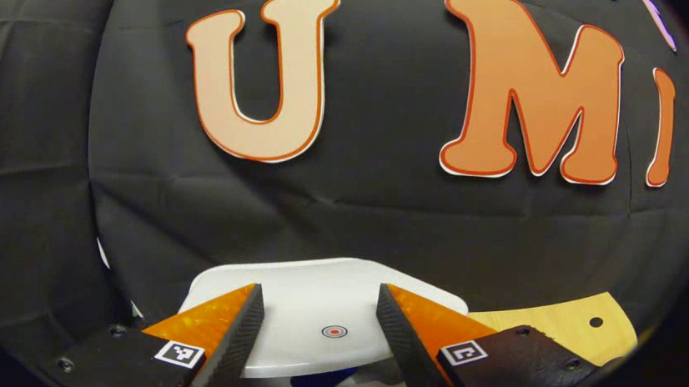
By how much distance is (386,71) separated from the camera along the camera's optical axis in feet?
1.130

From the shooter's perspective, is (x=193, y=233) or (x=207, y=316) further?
(x=193, y=233)

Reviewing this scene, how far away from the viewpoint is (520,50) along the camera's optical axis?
0.282 meters

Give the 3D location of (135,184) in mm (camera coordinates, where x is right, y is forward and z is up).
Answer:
(-481, 481, 8)

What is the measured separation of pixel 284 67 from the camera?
364 millimetres

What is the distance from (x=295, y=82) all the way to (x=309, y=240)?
0.310m

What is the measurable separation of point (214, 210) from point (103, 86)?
1.498ft

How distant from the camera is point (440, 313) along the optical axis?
0.374 feet

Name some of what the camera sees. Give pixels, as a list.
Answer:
- bin (318, 327)

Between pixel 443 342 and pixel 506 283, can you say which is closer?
pixel 443 342

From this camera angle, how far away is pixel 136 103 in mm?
425

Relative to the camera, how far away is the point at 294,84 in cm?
37.2

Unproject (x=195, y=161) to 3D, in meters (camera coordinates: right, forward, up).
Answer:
(-0.294, 0.466, 0.067)

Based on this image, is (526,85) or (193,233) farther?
(193,233)

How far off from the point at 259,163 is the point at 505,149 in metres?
0.400

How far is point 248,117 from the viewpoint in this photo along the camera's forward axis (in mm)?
409

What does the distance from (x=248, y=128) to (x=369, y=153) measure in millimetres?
208

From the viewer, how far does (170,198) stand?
0.498 meters
